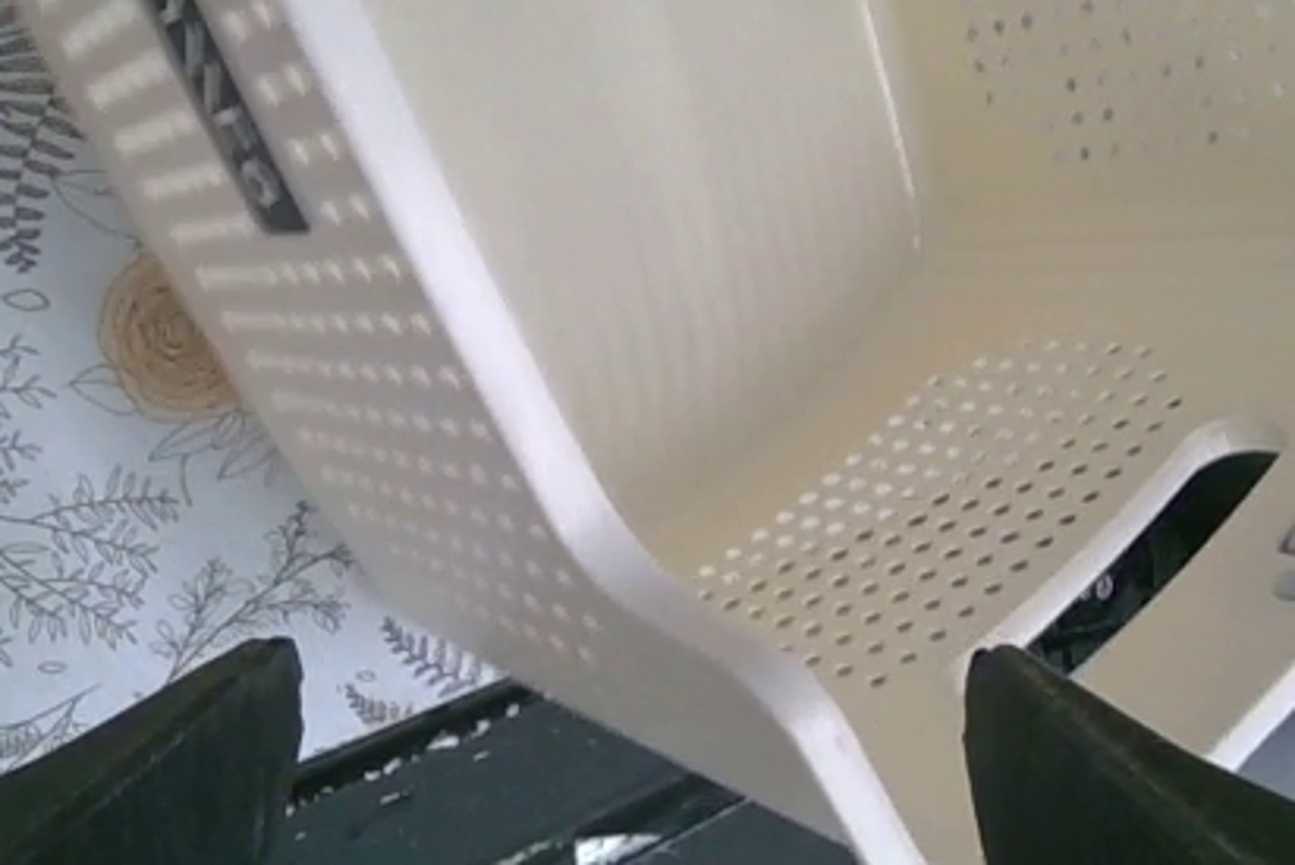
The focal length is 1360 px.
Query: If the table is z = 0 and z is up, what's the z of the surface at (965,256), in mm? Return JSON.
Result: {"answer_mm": 25}
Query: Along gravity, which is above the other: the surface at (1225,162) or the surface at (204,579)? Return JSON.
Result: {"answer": "surface at (1225,162)"}
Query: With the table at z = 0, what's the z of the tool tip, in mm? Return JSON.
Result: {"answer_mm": 209}
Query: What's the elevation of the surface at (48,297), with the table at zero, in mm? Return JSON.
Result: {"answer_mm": 0}
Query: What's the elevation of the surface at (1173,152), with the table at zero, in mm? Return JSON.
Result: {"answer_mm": 97}
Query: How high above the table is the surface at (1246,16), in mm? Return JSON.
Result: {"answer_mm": 125}
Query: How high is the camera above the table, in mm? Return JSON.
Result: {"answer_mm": 328}
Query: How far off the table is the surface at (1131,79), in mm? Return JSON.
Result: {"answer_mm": 88}
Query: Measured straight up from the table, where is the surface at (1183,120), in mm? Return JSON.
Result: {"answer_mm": 102}
